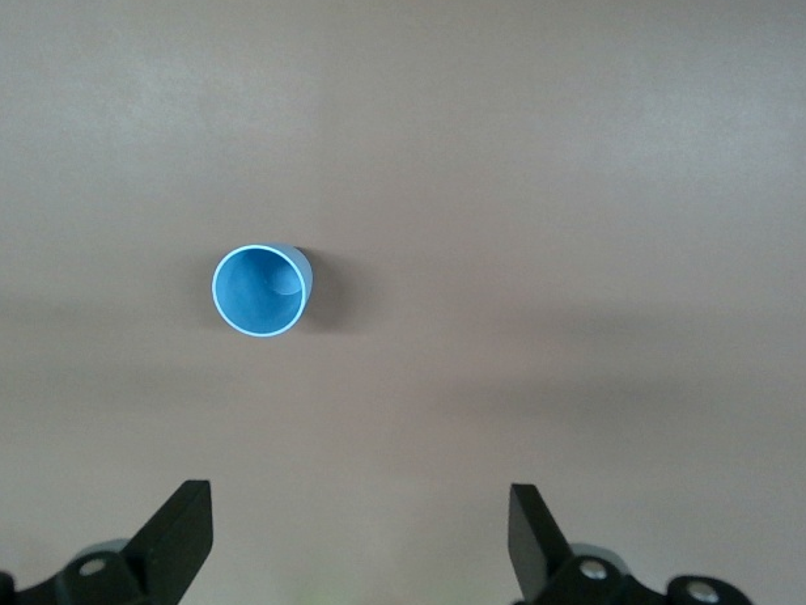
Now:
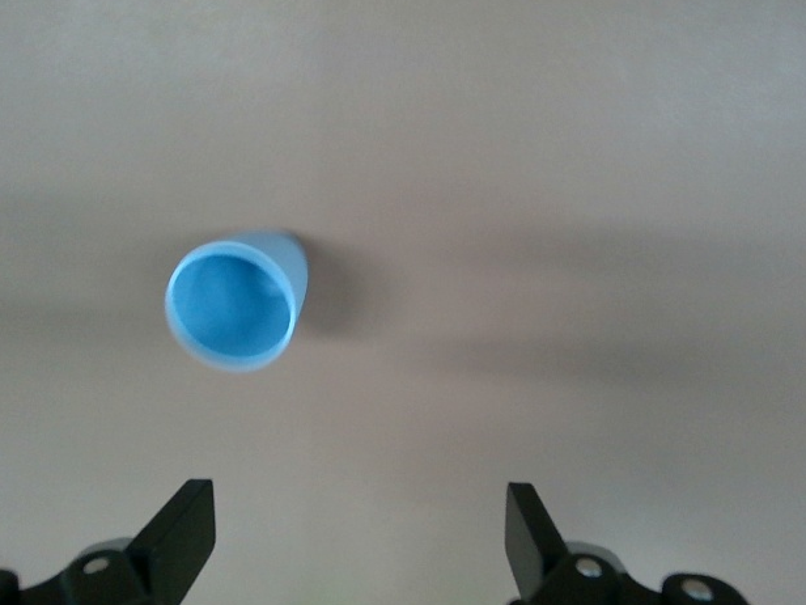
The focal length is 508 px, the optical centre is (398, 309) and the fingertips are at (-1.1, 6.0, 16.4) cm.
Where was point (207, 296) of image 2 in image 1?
[235, 286]
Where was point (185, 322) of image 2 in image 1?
[220, 302]
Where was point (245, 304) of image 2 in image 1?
[262, 297]
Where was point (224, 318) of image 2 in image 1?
[247, 304]
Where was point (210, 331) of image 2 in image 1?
[237, 310]
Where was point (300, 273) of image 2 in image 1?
[306, 271]
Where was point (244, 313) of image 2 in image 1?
[261, 303]
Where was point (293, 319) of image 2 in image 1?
[302, 305]
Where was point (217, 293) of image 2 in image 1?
[244, 285]
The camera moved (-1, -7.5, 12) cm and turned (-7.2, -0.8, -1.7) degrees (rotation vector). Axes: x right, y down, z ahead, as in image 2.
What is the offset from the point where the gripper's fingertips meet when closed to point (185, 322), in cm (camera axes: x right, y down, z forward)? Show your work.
Match in image 1: (220, 302)
Lens distortion: small
Without the rotation = (220, 302) rotated by (7.2, 0.8, 1.7) degrees = (227, 233)
Disparity in y = 233 − 322 = -89 px
Pixels from centre = 233 − 309 = -76 px
Depth = (focal length × move down − pixels from centre × move ahead) / disparity = (508 × (-7.5) − (-76) × 12) / (-89) = (-3810 − (-912)) / (-89) = -2898 / (-89) = 32.6 cm
Right of the camera = (x − centre x) × depth / focal length = (185 − 398) × 32.6 / 508 = -13.7 cm
Down from the camera = (y − centre y) × depth / focal length = (322 − 309) × 32.6 / 508 = 0.8 cm
Offset = (right, down, depth) − fingertips = (-13.7, 0.8, 32.6) − (-1.1, 6.0, 16.4) = (-12.6, -5.2, 16.2) cm
Between the fingers? no
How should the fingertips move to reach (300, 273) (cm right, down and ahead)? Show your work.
Match in image 1: (306, 271)
Lens distortion: small
Without the rotation = (306, 271) rotated by (7.2, 0.8, 1.7) degrees = (314, 203)
Disparity in y = 203 − 273 = -70 px
Pixels from centre = 203 − 309 = -106 px
Depth = (focal length × move down − pixels from centre × move ahead) / disparity = (508 × (-7.5) − (-106) × 12) / (-70) = (-3810 − (-1272)) / (-70) = -2538 / (-70) = 36.3 cm
Right of the camera = (x − centre x) × depth / focal length = (300 − 398) × 36.3 / 508 = -7.0 cm
Down from the camera = (y − centre y) × depth / focal length = (273 − 309) × 36.3 / 508 = -2.6 cm
Offset = (right, down, depth) − fingertips = (-7.0, -2.6, 36.3) − (-1.1, 6.0, 16.4) = (-5.9, -8.6, 19.9) cm
Between the fingers? no
